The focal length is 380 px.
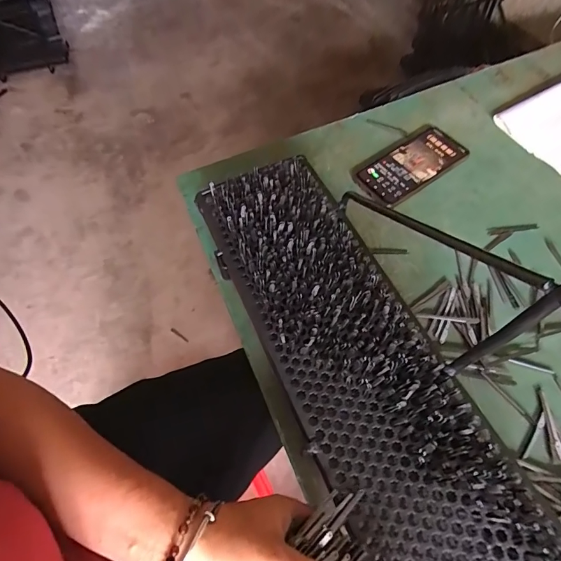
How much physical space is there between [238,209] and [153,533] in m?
0.29

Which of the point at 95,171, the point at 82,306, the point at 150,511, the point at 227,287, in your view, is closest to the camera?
the point at 150,511

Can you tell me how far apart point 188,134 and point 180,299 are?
0.70 metres

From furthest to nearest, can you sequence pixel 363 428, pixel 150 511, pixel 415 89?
pixel 415 89, pixel 363 428, pixel 150 511

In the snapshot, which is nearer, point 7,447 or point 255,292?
point 7,447

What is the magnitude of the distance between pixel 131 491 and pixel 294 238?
25.7cm

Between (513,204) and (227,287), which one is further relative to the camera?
(513,204)

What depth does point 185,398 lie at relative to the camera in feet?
1.67

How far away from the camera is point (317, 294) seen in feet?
1.19

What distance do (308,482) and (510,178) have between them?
18.72 inches

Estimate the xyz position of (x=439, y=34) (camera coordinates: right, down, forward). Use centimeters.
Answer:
(51.0, -78.9, 120.3)

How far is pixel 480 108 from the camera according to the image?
1.953 feet

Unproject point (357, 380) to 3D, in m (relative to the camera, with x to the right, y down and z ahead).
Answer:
(0.069, 0.090, 0.335)

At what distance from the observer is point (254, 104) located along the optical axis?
1378mm

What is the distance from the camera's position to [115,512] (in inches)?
9.85

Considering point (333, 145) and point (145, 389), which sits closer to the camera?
point (145, 389)

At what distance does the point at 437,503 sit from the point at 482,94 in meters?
0.61

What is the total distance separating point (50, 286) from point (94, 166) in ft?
1.68

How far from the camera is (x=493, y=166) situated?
0.53 metres

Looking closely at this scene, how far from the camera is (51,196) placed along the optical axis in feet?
4.90

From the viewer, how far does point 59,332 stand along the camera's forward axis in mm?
1166

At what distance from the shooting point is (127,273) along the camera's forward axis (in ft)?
4.00

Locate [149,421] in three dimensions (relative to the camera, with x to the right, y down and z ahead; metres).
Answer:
(-0.173, 0.186, 0.494)
